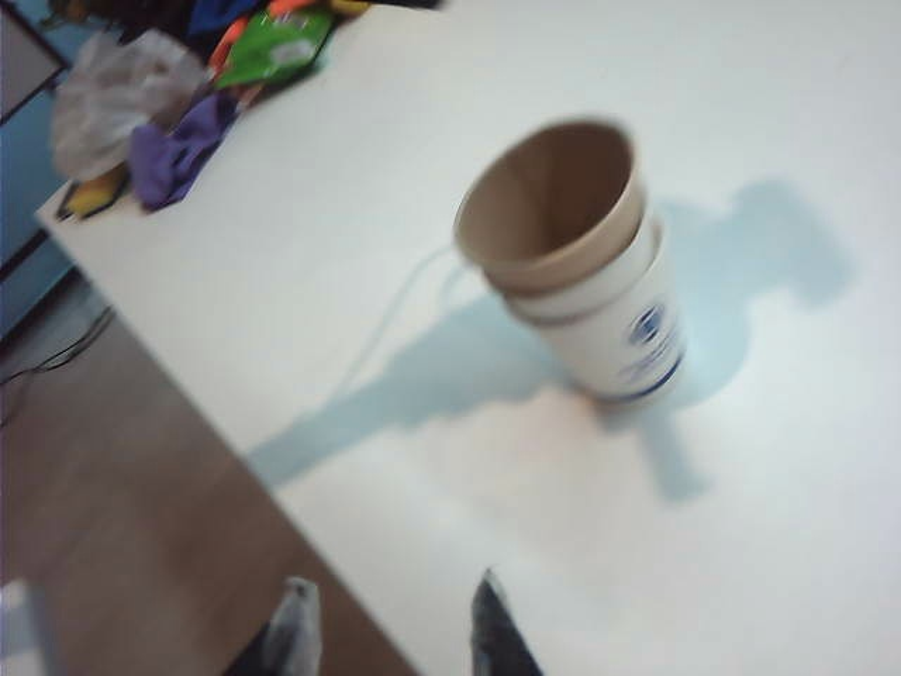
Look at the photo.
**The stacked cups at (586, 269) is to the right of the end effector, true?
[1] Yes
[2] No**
[1] Yes

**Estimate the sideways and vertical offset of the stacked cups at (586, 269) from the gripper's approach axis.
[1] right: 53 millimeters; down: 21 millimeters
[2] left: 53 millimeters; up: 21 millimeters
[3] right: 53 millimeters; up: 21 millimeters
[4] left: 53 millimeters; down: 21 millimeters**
[1] right: 53 millimeters; down: 21 millimeters

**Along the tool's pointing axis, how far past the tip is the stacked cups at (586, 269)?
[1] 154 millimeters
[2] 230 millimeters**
[1] 154 millimeters

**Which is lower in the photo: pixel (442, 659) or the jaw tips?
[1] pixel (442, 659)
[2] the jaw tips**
[1] pixel (442, 659)

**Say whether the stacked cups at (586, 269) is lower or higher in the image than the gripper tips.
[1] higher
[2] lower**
[1] higher

